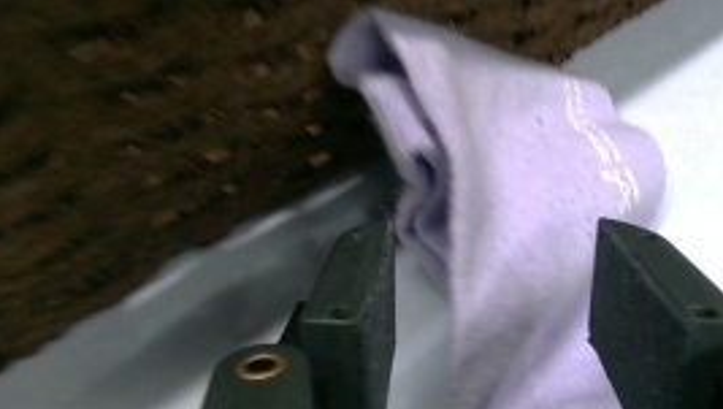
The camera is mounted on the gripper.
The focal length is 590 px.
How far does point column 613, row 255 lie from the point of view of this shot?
It's about 0.088 meters away.
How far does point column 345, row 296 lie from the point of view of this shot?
It's about 0.078 meters away.
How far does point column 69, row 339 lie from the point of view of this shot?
It's about 0.142 meters away.
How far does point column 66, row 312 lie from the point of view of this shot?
It's about 0.135 meters away.
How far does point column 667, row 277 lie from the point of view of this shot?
It's about 0.076 meters away.
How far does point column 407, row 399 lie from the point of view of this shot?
It's about 0.135 meters away.
